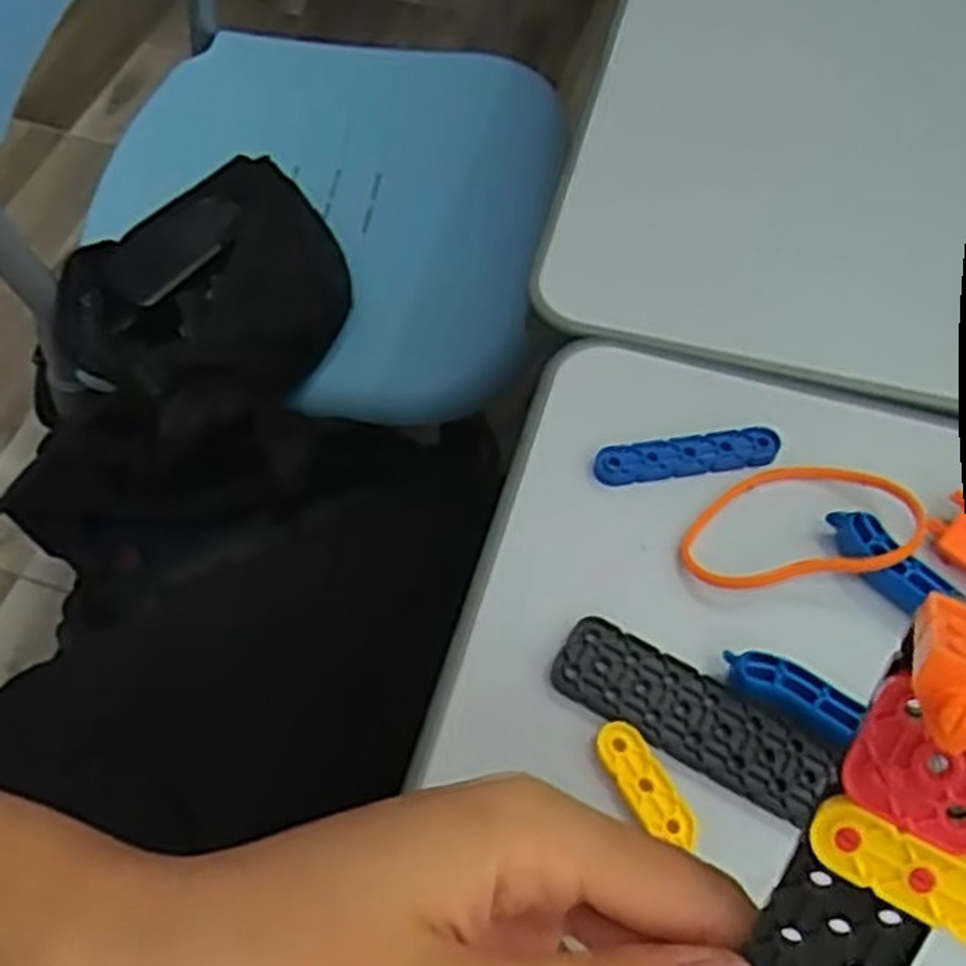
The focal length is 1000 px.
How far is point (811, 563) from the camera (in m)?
0.315
